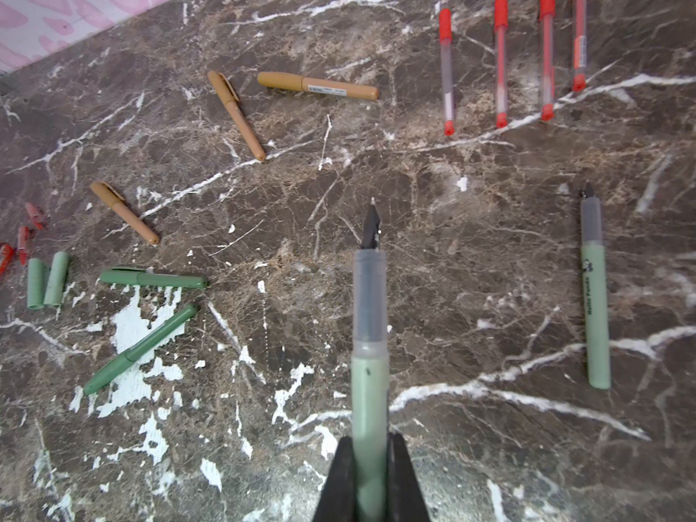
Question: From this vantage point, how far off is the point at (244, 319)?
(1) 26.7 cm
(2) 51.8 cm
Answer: 1

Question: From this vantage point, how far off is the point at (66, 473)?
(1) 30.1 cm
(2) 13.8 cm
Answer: 1

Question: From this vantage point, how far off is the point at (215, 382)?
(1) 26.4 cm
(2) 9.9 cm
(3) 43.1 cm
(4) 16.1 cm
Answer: 1

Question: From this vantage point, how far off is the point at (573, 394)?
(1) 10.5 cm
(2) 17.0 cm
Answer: 2

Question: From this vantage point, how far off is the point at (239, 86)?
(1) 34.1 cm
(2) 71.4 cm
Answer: 1

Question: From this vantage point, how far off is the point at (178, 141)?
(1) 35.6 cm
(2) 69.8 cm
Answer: 1

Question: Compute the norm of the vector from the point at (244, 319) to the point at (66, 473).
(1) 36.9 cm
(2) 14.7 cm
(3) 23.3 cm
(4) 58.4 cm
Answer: 3

